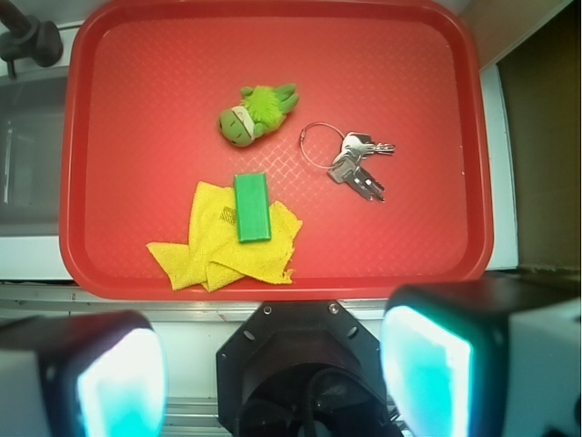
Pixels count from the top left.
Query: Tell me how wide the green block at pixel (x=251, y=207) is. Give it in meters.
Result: 0.03 meters
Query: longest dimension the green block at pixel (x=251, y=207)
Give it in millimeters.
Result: 59 millimeters
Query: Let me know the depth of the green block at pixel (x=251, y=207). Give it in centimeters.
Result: 26 centimeters
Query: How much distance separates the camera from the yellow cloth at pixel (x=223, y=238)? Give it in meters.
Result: 0.27 meters
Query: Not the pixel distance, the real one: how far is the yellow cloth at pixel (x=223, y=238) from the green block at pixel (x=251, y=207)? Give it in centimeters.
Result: 4 centimeters
